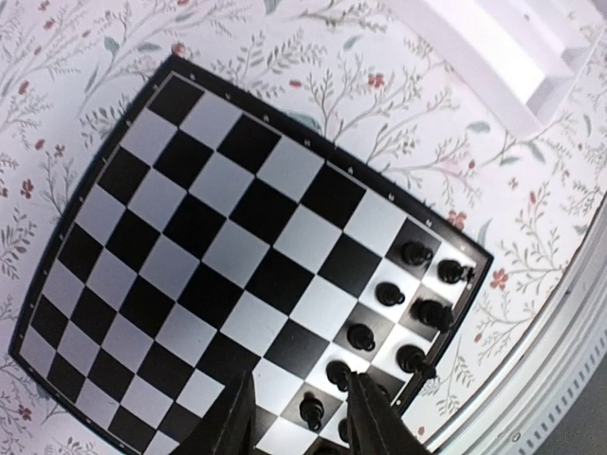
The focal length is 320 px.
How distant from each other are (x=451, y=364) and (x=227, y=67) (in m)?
0.285

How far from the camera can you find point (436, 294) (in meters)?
0.201

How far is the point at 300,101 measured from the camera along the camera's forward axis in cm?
22.3

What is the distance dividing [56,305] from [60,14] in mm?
282

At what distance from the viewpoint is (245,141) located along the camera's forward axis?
0.661 feet

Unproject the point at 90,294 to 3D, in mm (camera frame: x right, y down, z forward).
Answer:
(-144, 49, 187)

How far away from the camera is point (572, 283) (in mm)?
227

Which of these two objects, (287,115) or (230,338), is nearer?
(230,338)

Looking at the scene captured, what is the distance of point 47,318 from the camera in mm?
183

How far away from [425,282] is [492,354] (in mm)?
102

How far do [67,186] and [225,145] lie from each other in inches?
5.33

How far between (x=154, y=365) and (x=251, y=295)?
8.5cm

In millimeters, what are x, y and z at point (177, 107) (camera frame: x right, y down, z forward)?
(-84, -79, 200)

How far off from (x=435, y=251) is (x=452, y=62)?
0.537 feet

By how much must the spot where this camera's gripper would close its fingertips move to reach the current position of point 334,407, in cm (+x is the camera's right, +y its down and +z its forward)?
(2.2, 7.1, 9.7)

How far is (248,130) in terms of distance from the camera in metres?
0.202

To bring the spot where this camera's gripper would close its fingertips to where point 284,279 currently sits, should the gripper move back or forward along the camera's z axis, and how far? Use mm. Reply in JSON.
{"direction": "forward", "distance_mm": 102}

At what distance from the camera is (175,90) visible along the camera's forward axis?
0.201 m

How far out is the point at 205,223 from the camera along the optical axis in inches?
7.69

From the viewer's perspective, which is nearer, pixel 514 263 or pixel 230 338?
pixel 230 338

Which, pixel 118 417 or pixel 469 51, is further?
pixel 469 51

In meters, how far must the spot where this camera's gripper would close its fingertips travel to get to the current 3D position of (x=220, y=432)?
0.038

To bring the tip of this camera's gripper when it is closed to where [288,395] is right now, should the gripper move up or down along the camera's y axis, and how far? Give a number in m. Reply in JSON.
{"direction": "down", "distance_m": 0.060}

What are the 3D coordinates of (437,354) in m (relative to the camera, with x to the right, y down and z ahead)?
(0.095, 0.091, 0.198)

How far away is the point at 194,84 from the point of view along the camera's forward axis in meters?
0.202
